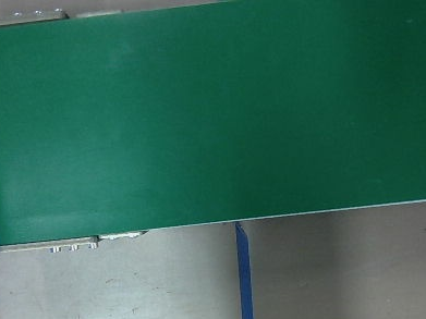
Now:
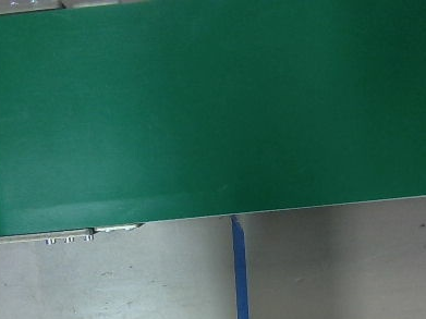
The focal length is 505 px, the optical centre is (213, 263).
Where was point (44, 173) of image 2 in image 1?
[48, 182]
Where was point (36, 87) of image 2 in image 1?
[40, 97]
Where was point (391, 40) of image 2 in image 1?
[393, 46]
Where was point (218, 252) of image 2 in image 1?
[222, 258]
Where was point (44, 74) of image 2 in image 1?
[47, 84]
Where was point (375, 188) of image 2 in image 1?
[378, 193]
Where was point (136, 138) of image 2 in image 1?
[140, 146]
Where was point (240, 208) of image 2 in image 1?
[243, 214]
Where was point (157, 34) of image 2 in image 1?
[159, 42]
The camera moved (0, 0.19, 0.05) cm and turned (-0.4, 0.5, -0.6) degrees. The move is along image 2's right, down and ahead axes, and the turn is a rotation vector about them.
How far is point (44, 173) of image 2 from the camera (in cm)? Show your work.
In image 1: (48, 182)
Lens distortion: small
With the camera's turn undone = (48, 182) rotated by (0.4, -0.5, 0.6) degrees = (44, 176)
Disparity in y = 176 - 173 = 3 px, too small to triangulate
Estimated depth ≈ 36.5 cm
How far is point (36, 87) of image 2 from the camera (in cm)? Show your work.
In image 1: (40, 97)
Lens distortion: small
With the camera's turn undone = (40, 97) rotated by (0.4, -0.5, 0.6) degrees = (36, 91)
Disparity in y = 91 - 87 = 4 px, too small to triangulate
Estimated depth ≈ 35.5 cm
